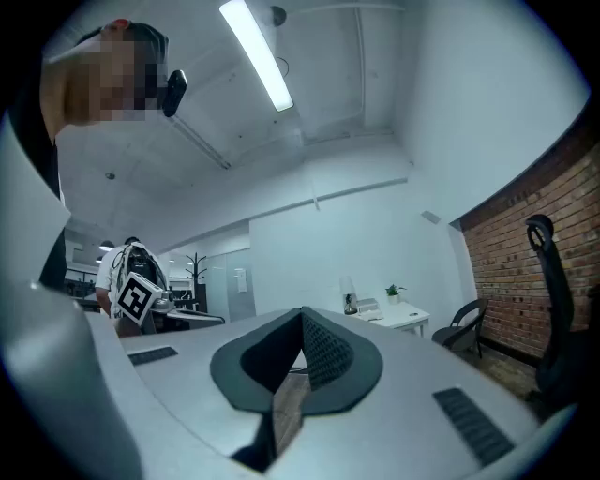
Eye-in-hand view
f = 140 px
Question: Please give distance of the surface at (x=191, y=183) from the desk at (x=402, y=320). Report lengths in m. Use a full sentence.
Answer: Going straight from the surface at (x=191, y=183) to the desk at (x=402, y=320) covers 4.34 m.

Question: What is the true 3D distance from the surface at (x=390, y=256) to the surface at (x=210, y=143)? Report lengths in m. Use a full sentence.
Answer: The estimated distance from the surface at (x=210, y=143) to the surface at (x=390, y=256) is 3.20 m.

Question: What's the camera depth reading for the surface at (x=312, y=142)? Report lengths in m. Use a full sentence.
Answer: Along the camera's viewing axis, the surface at (x=312, y=142) is 2.02 m out.

Question: From the camera's point of view, is the surface at (x=390, y=256) more than 1 m away? Return a boolean.
Answer: True

Question: I'm wondering how far the surface at (x=330, y=192) is from the surface at (x=298, y=162). Report lengths in m. Use a full sentence.
Answer: The actual distance between the surface at (x=298, y=162) and the surface at (x=330, y=192) is close to 0.75 m.

Question: Can you estimate how far the surface at (x=355, y=136) is from the surface at (x=312, y=142)? Report lengths in m. Use a full sentence.
Answer: The surface at (x=312, y=142) and the surface at (x=355, y=136) sit about 0.69 m from each other.

